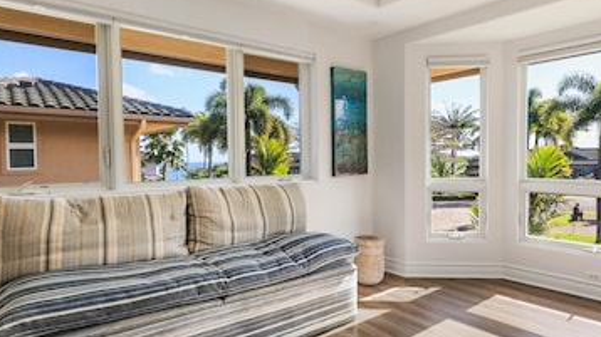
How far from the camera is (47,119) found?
2622 millimetres

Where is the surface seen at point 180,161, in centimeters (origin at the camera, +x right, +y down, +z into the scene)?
(-90, -5, 313)

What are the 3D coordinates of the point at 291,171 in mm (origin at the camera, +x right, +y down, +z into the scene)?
(-70, 31, 3771)

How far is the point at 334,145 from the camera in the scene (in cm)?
390

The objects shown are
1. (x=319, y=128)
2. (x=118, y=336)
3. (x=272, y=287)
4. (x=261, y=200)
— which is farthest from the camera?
(x=319, y=128)

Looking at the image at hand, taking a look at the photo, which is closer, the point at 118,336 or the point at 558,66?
the point at 118,336

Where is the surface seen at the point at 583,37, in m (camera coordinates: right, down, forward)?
(2.35, -1.08, 3.21)

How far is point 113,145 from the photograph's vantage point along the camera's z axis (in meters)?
2.78

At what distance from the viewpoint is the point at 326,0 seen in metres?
3.19

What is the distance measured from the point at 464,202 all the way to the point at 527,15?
1.78 metres

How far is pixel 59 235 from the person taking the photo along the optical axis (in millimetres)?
2282

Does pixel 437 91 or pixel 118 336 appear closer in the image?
pixel 118 336

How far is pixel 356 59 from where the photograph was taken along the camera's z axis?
4100 mm

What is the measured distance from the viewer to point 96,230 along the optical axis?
240 cm

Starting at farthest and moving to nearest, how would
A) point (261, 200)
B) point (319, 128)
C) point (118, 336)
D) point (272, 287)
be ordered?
1. point (319, 128)
2. point (261, 200)
3. point (272, 287)
4. point (118, 336)

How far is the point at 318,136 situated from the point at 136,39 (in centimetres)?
170

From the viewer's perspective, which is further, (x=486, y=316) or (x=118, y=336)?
(x=486, y=316)

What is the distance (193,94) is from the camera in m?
3.20

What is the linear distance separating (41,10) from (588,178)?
4214 millimetres

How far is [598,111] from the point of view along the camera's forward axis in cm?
323

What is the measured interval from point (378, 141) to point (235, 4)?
1.93m

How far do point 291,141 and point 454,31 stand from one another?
1.75 m

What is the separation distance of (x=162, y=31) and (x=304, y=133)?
1.50 m
